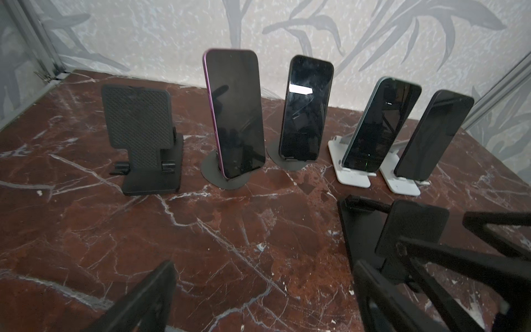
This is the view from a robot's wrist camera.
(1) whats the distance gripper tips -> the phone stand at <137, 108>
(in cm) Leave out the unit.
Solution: 21.9
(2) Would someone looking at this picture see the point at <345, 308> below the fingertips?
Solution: yes
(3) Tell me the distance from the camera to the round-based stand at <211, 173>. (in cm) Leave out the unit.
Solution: 29.6
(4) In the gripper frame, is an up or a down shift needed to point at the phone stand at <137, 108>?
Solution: up
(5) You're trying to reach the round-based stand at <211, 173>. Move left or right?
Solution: left
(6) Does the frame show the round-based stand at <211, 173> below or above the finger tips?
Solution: above
